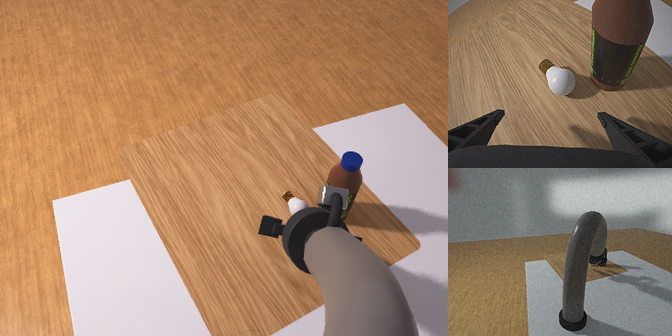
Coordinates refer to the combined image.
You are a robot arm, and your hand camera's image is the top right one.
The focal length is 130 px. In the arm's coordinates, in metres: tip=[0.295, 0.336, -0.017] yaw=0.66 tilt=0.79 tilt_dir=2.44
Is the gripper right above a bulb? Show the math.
Bulb: at (557, 78)
Going straight down, the gripper lands at: (557, 122)
Error right in the image ≈ 0.004 m
Error up in the image ≈ 0.040 m
Image right, in the arm's axes = (cos(yaw), sin(yaw)) = (cos(0.66), sin(0.66)) = (0.790, 0.613)
Image up, in the arm's axes = (-sin(yaw), cos(yaw)) = (-0.613, 0.790)
Move = error right · image right + error up · image up = 0.004 · (0.790, 0.613) + 0.040 · (-0.613, 0.790) = (-0.021, 0.034) m
Target = tip + move = (0.295, 0.336) + (-0.021, 0.034) = (0.274, 0.370) m
Length of the move = √((-0.021)² + 0.034²) = 0.040 m
Lined up (within 0.02 m)? 0.040 ≥ 0.02, so no
